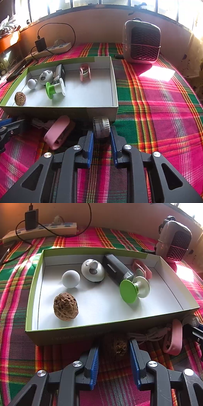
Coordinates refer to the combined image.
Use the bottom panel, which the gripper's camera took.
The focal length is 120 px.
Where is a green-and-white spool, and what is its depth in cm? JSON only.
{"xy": [133, 290], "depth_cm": 15.1}
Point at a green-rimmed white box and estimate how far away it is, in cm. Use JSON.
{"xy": [40, 287], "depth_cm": 14.4}
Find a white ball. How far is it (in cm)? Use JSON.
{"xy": [71, 279], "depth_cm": 14.9}
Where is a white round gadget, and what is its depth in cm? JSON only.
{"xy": [92, 270], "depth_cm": 16.9}
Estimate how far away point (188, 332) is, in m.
0.156
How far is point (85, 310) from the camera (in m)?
0.147
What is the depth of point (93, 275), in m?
0.168
